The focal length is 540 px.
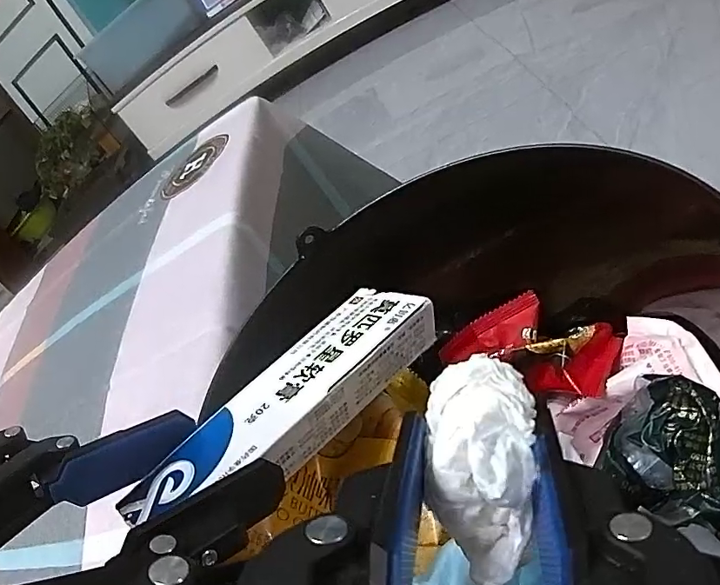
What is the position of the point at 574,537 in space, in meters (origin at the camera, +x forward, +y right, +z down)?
(0.071, 0.031, 0.038)

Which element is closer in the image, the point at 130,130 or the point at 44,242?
the point at 130,130

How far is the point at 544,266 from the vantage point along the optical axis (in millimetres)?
254

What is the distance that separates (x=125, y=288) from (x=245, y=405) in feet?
0.848

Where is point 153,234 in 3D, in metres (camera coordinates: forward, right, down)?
(0.420, -0.173, -0.047)

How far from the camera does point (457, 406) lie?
0.110m

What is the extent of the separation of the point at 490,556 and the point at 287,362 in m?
0.109

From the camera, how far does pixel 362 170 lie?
57.4 cm

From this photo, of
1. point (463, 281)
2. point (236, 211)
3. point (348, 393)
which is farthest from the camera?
point (236, 211)

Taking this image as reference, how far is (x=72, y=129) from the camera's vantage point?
187.4 cm

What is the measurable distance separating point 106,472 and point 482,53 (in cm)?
135.4

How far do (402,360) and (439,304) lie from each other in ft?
0.284

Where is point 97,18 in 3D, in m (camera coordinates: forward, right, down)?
(1.769, -1.119, -1.061)

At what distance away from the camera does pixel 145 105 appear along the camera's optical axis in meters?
1.756

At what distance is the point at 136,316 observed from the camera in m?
0.343

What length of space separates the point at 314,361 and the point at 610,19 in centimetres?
127.1

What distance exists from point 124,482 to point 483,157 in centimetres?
19.0

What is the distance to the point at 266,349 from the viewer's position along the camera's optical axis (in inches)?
9.35

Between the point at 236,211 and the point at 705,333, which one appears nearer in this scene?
the point at 705,333

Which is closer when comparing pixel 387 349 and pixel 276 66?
pixel 387 349

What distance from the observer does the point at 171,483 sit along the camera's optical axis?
0.514 ft

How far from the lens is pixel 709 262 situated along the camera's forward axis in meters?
0.173

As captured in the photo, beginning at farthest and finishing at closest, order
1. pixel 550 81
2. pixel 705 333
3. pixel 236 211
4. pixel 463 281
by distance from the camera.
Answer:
1. pixel 550 81
2. pixel 236 211
3. pixel 463 281
4. pixel 705 333
